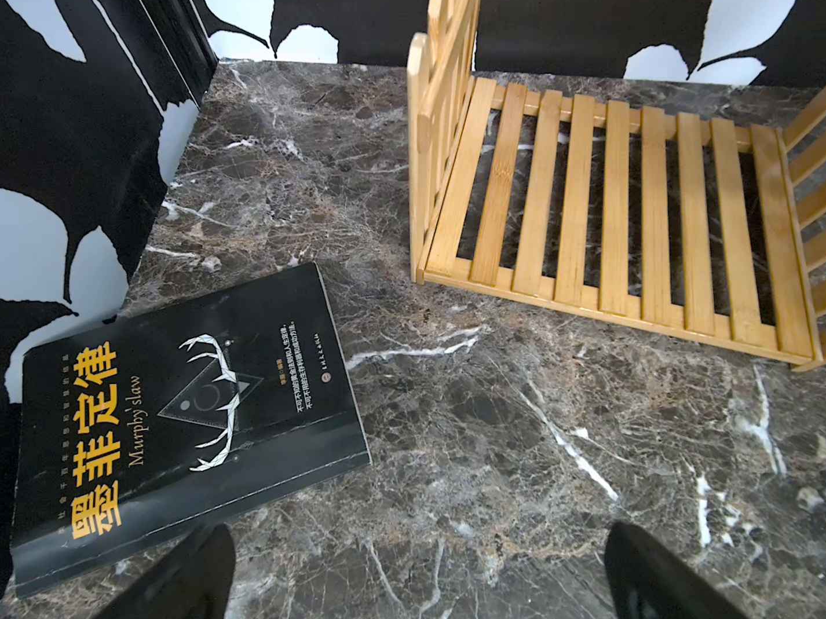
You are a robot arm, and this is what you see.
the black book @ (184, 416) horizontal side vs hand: left
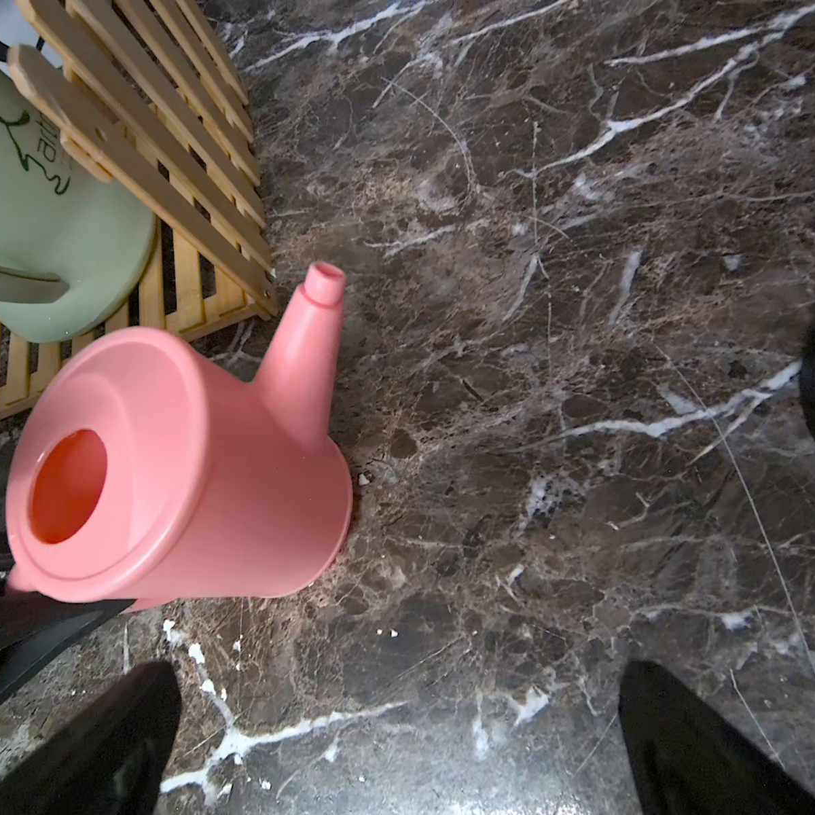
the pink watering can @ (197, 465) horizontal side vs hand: left
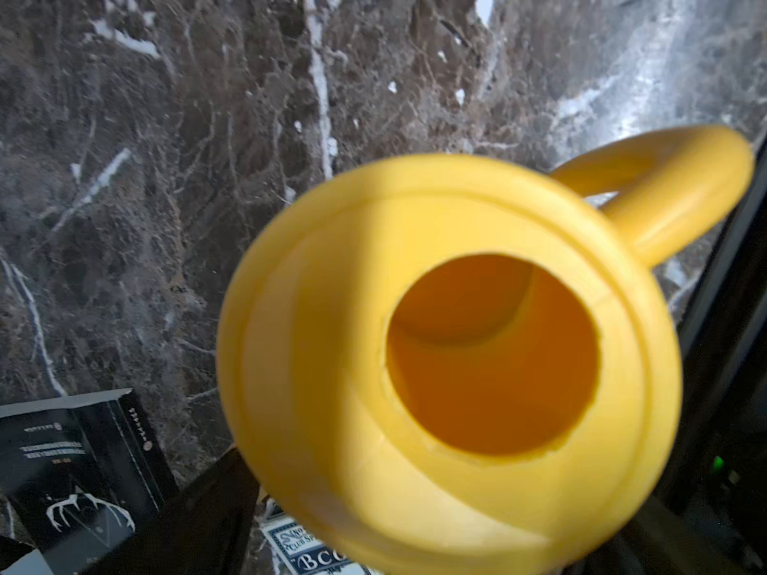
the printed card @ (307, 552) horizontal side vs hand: left
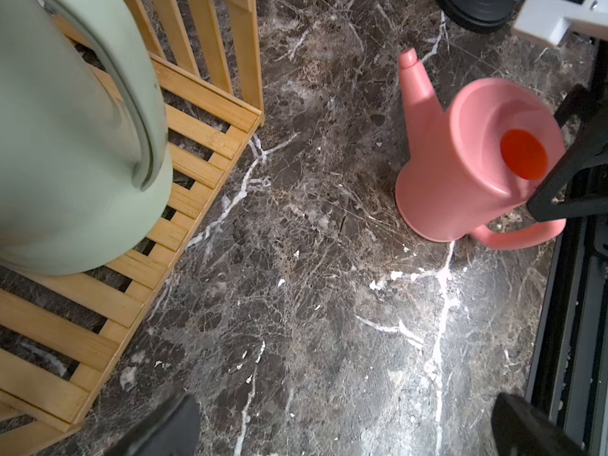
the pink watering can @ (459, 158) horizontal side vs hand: right
